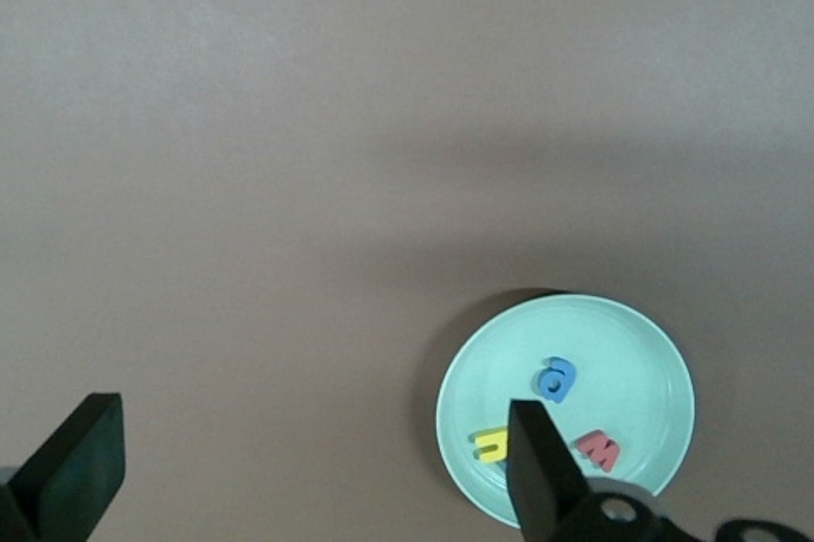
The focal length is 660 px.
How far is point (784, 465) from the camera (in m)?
0.534
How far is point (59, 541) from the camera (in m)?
0.119
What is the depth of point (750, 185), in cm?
50.3
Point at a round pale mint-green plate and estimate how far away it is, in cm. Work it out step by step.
Position in the image: (631, 393)
Endpoints: (437, 431), (687, 376)
Apparent size = √((687 - 437)² + (431 - 376)²) = 256 px
Physical size ≈ 19.6 cm
Distance = focal length × physical size / apparent size = 660 × 19.6 / 256 = 50.5 cm
